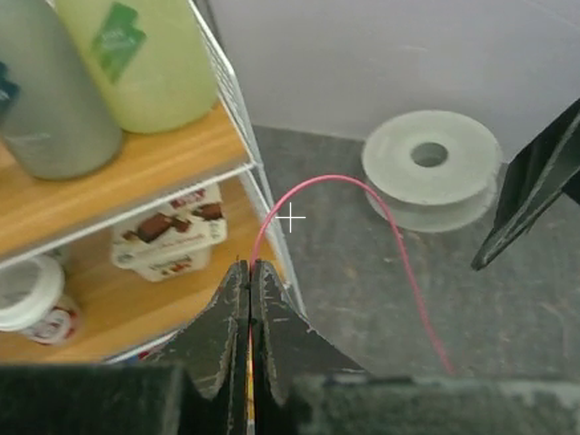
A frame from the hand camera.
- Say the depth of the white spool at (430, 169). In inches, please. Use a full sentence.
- In camera coordinates, the white spool at (430, 169) has a depth of 30.7 inches.
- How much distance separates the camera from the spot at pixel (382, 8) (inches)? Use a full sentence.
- Judging by eye, the spot at pixel (382, 8) is 30.6 inches from the camera.
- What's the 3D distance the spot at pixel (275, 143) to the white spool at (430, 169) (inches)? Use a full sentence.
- A string stretched from the spot at pixel (275, 143) to the white spool at (430, 169) would measure 12.3 inches.
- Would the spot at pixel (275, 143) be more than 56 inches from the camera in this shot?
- No
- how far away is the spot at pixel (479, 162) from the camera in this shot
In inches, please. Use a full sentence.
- Relative to the camera, the spot at pixel (479, 162) sits at a depth of 30.3 inches.
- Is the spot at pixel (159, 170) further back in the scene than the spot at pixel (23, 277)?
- No
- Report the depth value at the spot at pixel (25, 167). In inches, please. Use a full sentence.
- The range from the camera to the spot at pixel (25, 167) is 14.4 inches.
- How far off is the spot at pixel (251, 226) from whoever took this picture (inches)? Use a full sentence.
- The distance between the lens and the spot at pixel (251, 226) is 20.6 inches.
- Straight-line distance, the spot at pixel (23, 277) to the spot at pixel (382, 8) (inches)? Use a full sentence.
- A straight line from the spot at pixel (23, 277) to the spot at pixel (382, 8) would be 24.4 inches long.
